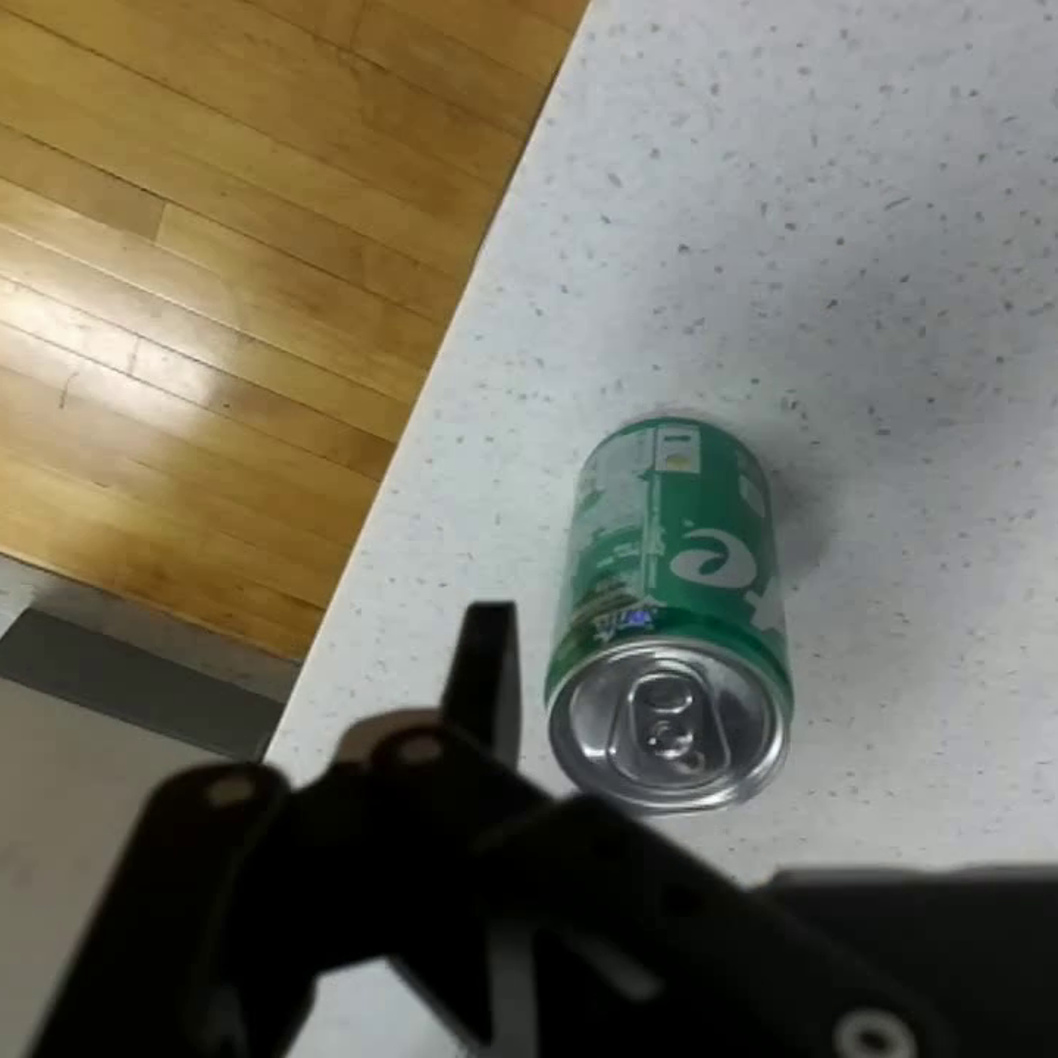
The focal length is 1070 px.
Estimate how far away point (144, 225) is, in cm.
118.3
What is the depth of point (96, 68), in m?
1.091
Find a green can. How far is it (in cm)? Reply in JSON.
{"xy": [672, 678], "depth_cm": 22.9}
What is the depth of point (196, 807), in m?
0.103
